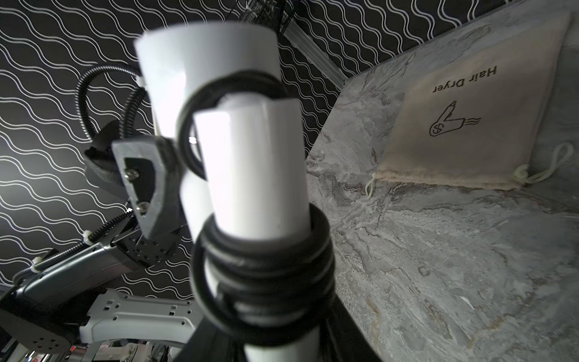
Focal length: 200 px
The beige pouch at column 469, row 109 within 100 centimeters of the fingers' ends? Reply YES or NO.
YES

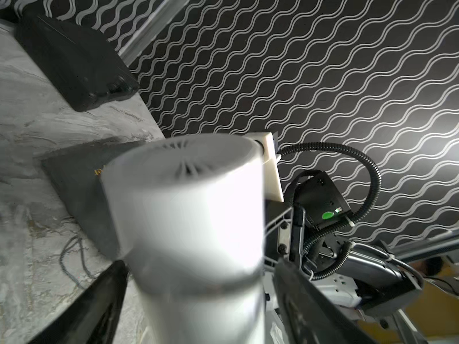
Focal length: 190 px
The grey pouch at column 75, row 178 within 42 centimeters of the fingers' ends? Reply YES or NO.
YES

